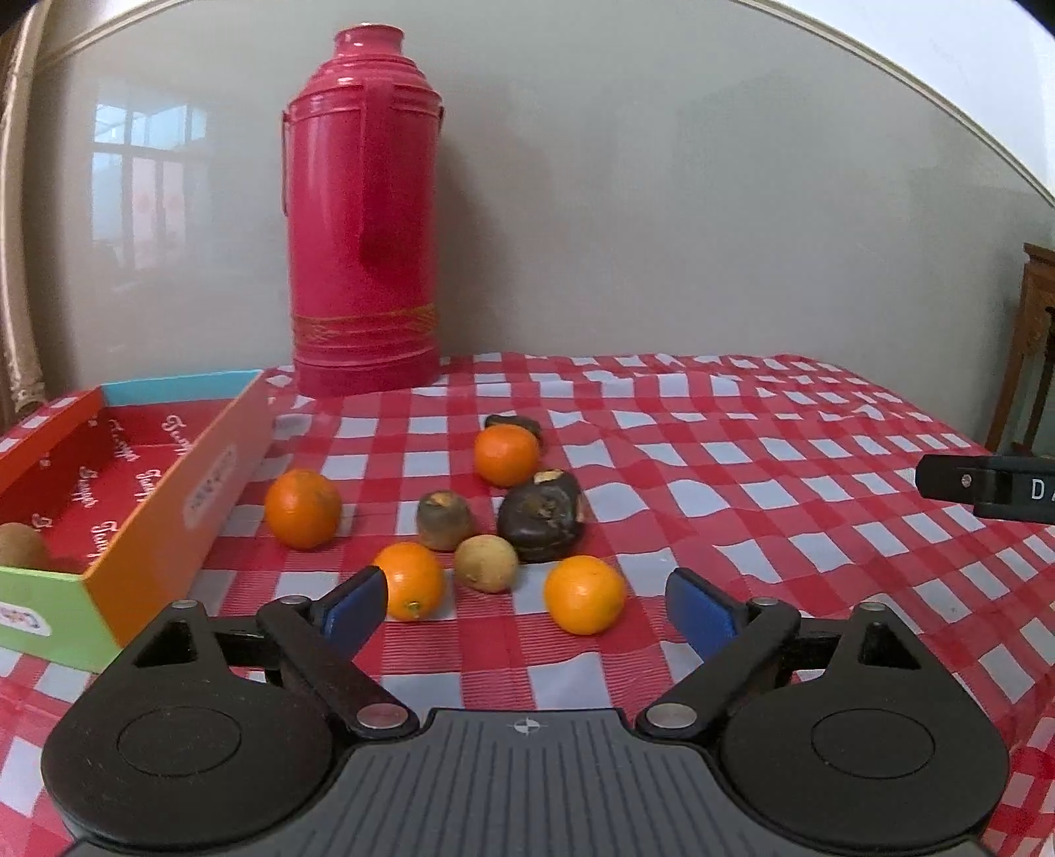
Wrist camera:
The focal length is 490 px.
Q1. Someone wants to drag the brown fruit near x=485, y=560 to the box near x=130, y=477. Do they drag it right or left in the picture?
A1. left

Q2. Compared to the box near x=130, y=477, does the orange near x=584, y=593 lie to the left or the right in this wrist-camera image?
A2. right

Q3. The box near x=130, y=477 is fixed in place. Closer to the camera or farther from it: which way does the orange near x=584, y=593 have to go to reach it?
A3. farther

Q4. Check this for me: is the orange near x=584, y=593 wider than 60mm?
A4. no

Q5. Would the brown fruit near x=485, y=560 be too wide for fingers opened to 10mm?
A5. yes

